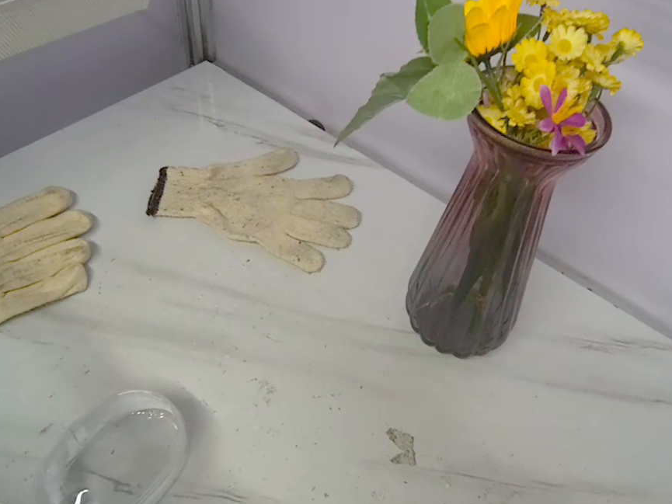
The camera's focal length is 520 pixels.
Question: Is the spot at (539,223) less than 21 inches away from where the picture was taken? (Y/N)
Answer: Y

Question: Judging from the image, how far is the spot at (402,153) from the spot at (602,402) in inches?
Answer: About 13.8 inches apart.

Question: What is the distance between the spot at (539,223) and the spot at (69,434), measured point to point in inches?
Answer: Just about 14.7 inches.

